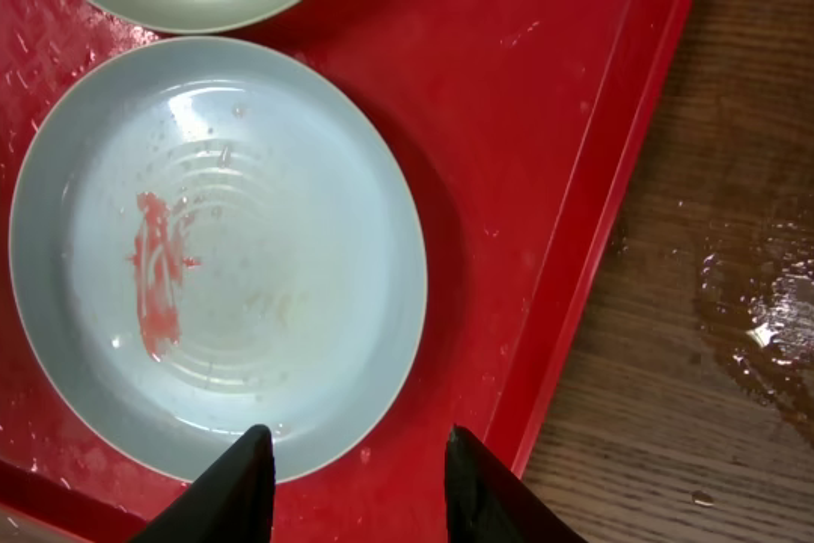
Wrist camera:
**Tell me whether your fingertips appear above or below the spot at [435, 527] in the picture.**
Above.

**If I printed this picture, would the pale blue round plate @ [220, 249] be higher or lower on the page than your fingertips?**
Higher.

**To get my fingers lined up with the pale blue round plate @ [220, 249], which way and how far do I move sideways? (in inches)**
Left by 2.4 inches.

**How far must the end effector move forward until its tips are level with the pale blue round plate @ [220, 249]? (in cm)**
12.8 centimetres.

